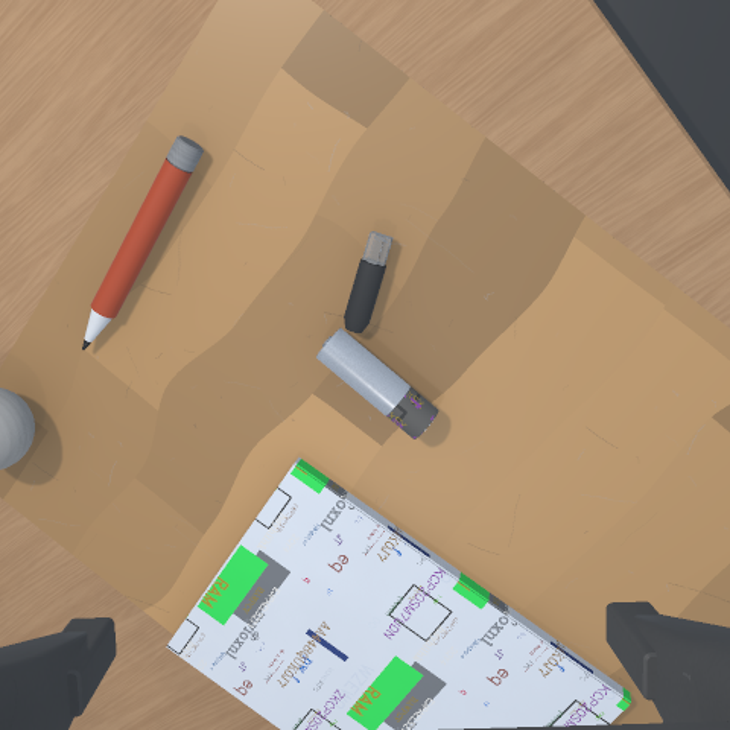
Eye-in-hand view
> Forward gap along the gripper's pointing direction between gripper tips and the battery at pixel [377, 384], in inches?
11.3 inches more.
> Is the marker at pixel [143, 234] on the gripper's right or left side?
Left, judging by the image.
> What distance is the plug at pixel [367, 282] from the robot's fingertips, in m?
Roughly 0.292 metres.
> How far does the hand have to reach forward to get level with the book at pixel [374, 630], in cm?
32.0 centimetres from the fingertips.
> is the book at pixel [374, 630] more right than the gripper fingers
Yes
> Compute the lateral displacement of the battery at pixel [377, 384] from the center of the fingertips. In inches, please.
0.5 inches right.
